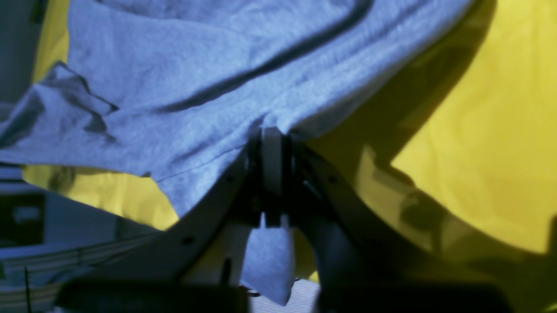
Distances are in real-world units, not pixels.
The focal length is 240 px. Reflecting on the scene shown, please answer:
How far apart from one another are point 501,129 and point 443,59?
0.148ft

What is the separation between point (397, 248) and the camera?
56 mm

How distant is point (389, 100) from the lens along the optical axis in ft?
0.458

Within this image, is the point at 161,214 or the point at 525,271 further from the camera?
the point at 161,214

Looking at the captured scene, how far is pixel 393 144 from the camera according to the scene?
0.137m

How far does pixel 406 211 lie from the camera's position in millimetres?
132

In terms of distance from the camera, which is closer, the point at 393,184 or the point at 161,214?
the point at 393,184

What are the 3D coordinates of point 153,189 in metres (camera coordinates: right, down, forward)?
(-0.153, 0.039, 0.289)

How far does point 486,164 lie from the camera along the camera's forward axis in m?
0.114

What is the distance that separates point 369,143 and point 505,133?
6.2 cm

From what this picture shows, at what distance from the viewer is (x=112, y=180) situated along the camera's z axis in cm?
34.2

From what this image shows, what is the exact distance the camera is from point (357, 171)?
0.484 ft

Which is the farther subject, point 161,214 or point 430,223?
point 161,214

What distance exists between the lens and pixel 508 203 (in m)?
0.109

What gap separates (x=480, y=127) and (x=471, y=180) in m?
0.026

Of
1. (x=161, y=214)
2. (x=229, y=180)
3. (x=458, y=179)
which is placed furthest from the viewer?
(x=161, y=214)

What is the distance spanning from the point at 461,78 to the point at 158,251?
0.151m

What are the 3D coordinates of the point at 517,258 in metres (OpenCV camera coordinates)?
(0.108, 0.047, 0.107)

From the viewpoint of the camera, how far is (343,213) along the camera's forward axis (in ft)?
0.221

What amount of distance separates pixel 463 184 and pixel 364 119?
0.202 feet

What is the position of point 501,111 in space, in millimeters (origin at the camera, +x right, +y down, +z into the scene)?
(104, -21, 111)

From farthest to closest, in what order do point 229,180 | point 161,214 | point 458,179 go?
point 161,214
point 458,179
point 229,180

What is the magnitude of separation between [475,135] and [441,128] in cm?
1.5
